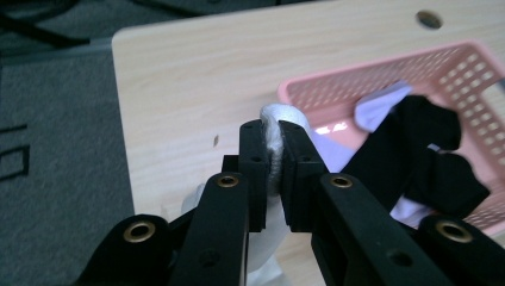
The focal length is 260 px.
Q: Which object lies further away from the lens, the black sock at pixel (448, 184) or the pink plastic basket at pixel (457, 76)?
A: pink plastic basket
